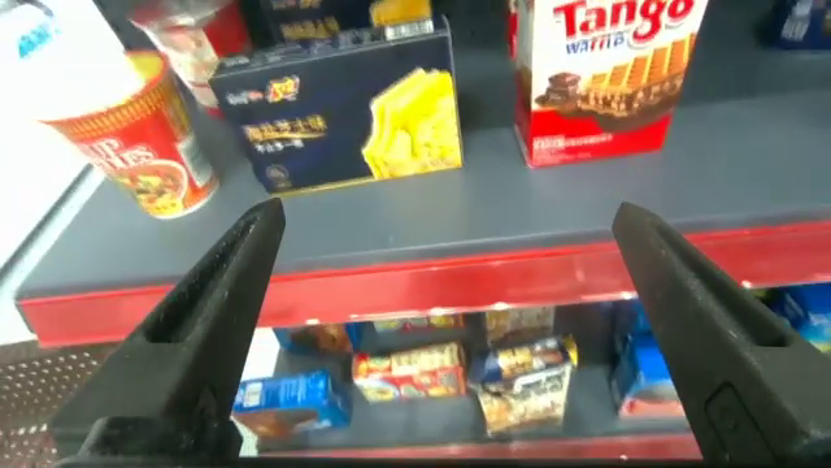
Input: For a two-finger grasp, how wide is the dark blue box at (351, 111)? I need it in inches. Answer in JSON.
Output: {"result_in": 4.2}
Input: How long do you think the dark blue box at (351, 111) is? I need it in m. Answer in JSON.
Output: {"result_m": 0.156}
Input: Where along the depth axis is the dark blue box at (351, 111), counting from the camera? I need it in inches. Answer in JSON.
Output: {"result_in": 11.6}
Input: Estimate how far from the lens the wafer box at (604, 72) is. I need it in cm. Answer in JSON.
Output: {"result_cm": 26.6}
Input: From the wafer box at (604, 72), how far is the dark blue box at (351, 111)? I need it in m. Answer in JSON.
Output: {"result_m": 0.167}
